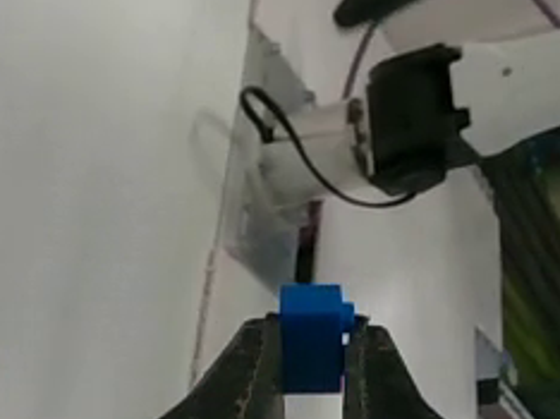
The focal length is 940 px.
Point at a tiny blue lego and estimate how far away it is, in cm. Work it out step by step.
Position in the image: (314, 310)
Endpoints: (318, 286), (318, 393)
Apparent size = 393 − 286 = 107 px
Physical size ≈ 1.7 cm
Distance from the camera = focal length × physical size ÷ apparent size = 940 × 1.7 ÷ 107 = 14.9 cm
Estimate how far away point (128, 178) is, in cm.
54.5
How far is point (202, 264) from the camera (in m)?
0.601
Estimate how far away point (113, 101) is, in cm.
54.7
